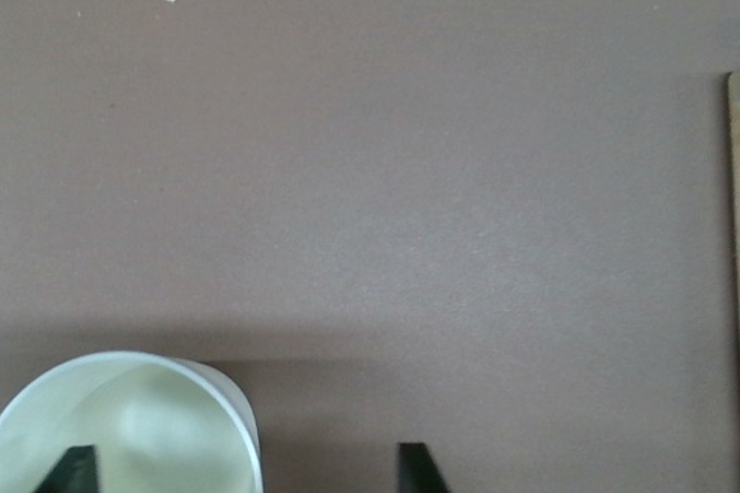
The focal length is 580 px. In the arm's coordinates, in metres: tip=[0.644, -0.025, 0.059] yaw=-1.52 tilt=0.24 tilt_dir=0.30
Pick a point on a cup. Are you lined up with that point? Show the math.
Cup: pixel (170, 426)
Where the gripper would land: (248, 458)
Offset right in the picture ≈ -0.037 m
Offset up in the picture ≈ -0.001 m
Picture right, in the arm's axes = (cos(yaw), sin(yaw)) = (cos(-1.52), sin(-1.52)) = (0.051, -0.999)
Picture up, in the arm's axes = (-sin(yaw), cos(yaw)) = (0.999, 0.051)
Move = offset right × picture right + offset up × picture up = -0.037 × (0.051, -0.999) + (-0.001) × (0.999, 0.051) = (-0.003, 0.037) m
Goal = tip + move = (0.644, -0.025) + (-0.003, 0.037) = (0.641, 0.012) m
Length of the move = √((-0.003)² + 0.037²) = 0.037 m
Lined up (within 0.02 m)? 0.037 ≥ 0.02, so no
